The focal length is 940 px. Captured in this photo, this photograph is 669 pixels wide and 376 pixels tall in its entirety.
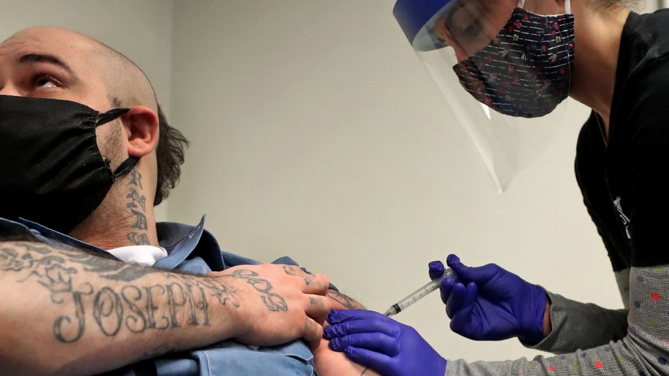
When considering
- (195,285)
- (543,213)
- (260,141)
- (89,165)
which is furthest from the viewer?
(260,141)

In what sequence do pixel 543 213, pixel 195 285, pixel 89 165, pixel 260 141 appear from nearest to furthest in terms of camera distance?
pixel 195 285 < pixel 89 165 < pixel 543 213 < pixel 260 141

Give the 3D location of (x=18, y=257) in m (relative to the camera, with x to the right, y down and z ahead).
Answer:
(-0.36, 0.08, 1.10)

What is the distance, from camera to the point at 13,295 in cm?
105

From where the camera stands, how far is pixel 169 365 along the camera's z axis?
1183mm

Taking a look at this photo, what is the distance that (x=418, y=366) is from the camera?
54.2 inches

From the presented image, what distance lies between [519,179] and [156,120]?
1.33m

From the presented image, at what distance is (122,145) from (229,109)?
1.67 m

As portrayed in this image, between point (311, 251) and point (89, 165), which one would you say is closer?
point (89, 165)

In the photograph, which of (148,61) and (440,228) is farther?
(148,61)

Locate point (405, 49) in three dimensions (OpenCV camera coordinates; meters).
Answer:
(0.22, -0.42, 2.90)

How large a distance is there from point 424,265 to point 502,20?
4.44 feet

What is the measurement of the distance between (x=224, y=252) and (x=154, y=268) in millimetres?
337

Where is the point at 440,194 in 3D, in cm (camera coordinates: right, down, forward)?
(31, 2, 273)

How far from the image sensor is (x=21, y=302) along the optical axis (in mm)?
1046

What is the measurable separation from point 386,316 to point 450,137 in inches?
49.9

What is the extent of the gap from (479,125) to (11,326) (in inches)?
36.6

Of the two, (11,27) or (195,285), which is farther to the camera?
(11,27)

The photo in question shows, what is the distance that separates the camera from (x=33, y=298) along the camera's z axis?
3.47ft

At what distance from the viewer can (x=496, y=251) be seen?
260 cm

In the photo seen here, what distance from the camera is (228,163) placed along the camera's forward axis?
312 cm

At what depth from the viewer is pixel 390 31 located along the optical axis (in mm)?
2937

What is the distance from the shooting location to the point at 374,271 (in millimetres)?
2773
